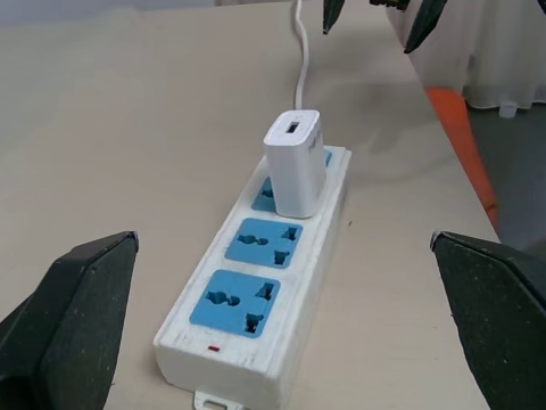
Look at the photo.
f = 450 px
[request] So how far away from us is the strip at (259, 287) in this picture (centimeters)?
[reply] 21.4 centimeters
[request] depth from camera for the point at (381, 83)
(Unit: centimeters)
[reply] 45.4 centimeters
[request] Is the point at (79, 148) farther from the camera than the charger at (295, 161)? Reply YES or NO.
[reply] YES
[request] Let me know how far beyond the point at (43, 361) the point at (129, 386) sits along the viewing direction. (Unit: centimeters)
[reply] 15.5 centimeters
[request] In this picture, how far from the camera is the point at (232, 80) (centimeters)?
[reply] 49.0 centimeters
